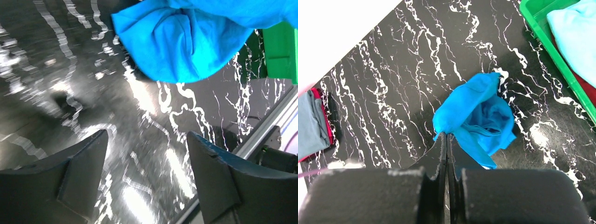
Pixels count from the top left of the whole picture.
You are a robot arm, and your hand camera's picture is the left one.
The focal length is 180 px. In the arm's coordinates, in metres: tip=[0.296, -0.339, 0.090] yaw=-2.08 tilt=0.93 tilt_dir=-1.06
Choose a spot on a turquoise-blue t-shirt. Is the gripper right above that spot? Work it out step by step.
Turquoise-blue t-shirt: pixel (185, 42)
Going straight down, the gripper lands at: (109, 123)
Error right in the picture ≈ 0.064 m
Error up in the picture ≈ 0.090 m
Picture right, in the arm's axes = (cos(yaw), sin(yaw)) = (cos(-2.08), sin(-2.08)) = (-0.487, -0.873)
Picture up, in the arm's axes = (-sin(yaw), cos(yaw)) = (0.873, -0.487)
Move = error right * picture right + error up * picture up = 0.064 * (-0.487, -0.873) + 0.090 * (0.873, -0.487) = (0.047, -0.100) m
New position = tip + move = (0.296, -0.339) + (0.047, -0.100) = (0.343, -0.439) m
Distance to move = sqrt(0.047^2 + (-0.100)^2) = 0.110 m
Lined up (within 0.02 m)? 0.110 >= 0.02, so no
